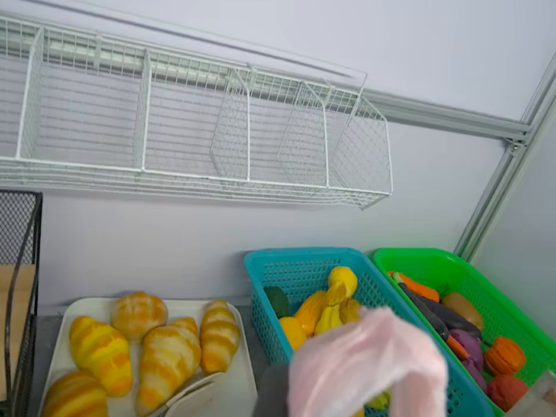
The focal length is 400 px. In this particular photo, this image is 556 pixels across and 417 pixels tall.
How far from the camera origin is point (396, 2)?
1.887 ft

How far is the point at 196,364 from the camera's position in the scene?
1.938 feet

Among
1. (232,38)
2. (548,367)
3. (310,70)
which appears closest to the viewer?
(232,38)

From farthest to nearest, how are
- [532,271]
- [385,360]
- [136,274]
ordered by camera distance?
[532,271] > [136,274] > [385,360]

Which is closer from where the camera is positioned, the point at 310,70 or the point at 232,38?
the point at 232,38

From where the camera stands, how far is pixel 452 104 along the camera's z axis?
0.723 metres

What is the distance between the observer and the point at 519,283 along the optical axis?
33.76 inches

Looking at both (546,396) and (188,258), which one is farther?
(188,258)

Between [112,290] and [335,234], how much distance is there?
0.415 meters

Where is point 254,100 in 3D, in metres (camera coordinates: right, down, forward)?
(-0.035, -0.155, 0.590)

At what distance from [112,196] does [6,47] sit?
231 mm

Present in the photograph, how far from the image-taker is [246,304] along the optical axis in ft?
2.550

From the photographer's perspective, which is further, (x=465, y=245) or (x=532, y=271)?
(x=465, y=245)

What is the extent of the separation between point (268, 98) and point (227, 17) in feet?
0.411

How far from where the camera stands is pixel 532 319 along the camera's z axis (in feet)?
2.730

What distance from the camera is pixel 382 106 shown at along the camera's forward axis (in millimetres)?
650

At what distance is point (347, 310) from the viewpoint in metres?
0.733

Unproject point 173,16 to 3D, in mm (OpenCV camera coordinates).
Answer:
(-132, -228, 482)

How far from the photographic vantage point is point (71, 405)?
47.8 cm

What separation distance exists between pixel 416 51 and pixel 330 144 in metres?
0.202

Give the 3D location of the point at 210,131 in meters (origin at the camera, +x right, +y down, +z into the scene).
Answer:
(-0.100, -0.110, 0.590)

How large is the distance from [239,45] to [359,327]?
1.663ft

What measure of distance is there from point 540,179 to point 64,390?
89.5 cm
